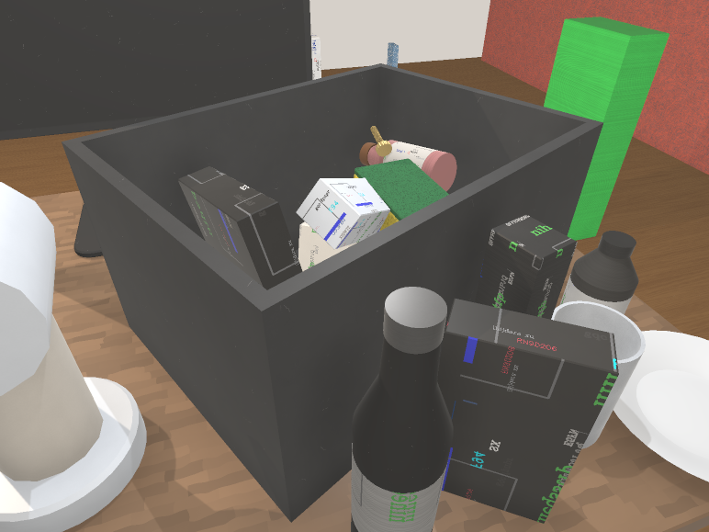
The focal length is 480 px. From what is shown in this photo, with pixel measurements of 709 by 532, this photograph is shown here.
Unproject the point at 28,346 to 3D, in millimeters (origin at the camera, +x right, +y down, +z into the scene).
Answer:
(-191, 47, 282)

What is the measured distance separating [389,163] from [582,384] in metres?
0.303

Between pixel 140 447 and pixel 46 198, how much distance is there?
1.836 feet

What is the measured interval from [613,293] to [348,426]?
0.940 feet

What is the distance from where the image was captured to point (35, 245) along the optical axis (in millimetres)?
307

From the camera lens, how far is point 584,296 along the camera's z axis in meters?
0.480

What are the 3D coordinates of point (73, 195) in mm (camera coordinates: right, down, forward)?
(-466, -117, 796)

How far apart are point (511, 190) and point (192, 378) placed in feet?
1.026

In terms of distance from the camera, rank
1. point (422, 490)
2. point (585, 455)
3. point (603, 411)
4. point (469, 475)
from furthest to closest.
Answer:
point (585, 455) > point (603, 411) > point (469, 475) > point (422, 490)

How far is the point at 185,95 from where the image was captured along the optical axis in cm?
65.0

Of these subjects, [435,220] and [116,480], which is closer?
[435,220]

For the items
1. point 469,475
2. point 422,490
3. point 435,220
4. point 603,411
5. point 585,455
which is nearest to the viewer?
point 422,490

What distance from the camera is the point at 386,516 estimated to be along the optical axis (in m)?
0.295

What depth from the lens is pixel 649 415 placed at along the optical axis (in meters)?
0.453

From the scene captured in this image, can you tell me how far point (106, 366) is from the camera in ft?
1.642

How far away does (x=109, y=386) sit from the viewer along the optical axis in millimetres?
436

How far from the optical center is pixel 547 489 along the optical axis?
0.350m

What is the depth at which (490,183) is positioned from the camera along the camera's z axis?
1.185ft

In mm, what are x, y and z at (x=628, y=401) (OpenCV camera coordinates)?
(261, 129, 459)

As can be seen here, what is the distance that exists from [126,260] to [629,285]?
1.532 feet

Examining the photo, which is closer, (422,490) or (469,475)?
(422,490)

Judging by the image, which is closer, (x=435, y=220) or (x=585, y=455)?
(x=435, y=220)

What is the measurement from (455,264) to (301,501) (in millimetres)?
219
